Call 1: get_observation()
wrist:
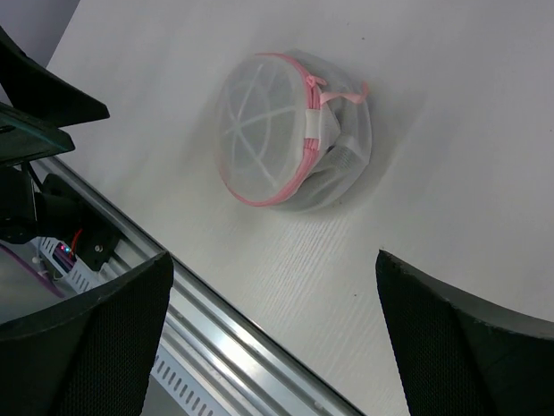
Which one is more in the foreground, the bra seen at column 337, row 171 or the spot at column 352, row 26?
The bra seen at column 337, row 171
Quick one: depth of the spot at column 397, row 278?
12.2 cm
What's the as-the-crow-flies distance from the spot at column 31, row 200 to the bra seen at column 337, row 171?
38.9 cm
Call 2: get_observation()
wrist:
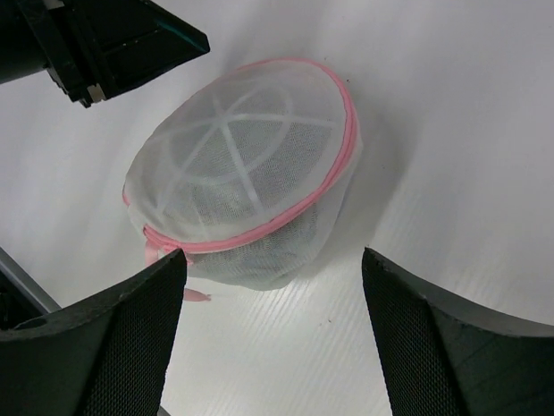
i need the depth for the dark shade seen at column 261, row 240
20.8 cm
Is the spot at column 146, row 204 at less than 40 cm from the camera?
Yes
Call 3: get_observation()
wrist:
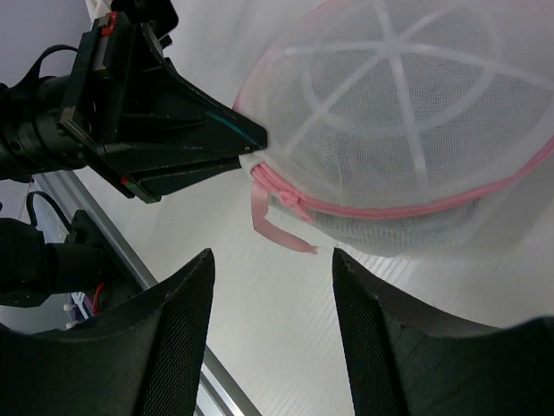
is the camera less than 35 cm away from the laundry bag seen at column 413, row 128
Yes
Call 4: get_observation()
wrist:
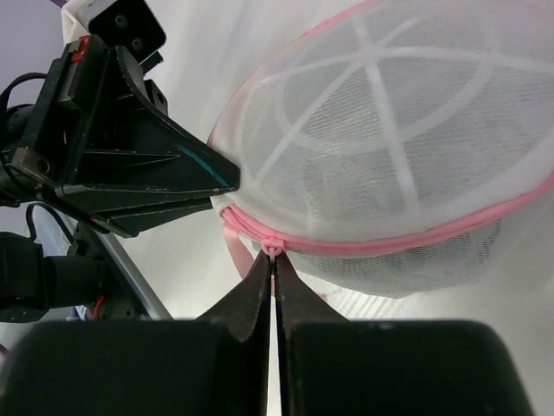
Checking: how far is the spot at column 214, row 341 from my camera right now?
3.4 cm
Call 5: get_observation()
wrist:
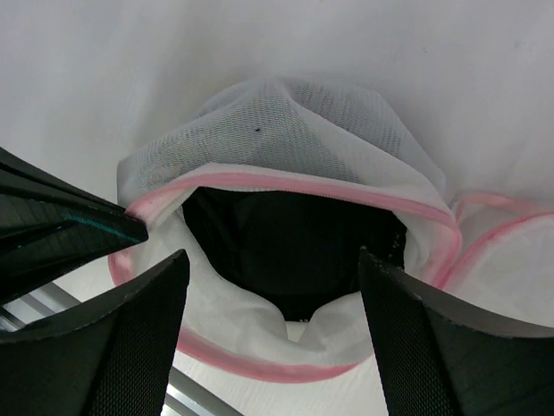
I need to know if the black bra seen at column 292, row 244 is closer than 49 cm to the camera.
Yes
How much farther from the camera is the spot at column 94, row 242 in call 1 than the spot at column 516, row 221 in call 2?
27.9 cm
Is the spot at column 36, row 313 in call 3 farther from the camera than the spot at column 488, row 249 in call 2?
Yes
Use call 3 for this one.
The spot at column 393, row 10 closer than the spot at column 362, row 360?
No
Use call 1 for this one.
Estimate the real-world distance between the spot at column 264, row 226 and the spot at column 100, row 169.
30.3 cm
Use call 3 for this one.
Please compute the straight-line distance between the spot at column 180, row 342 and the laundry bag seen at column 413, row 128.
12.7 cm
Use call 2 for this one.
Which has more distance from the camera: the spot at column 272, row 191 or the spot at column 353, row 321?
The spot at column 353, row 321
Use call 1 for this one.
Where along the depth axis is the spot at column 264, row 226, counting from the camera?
41.4 cm
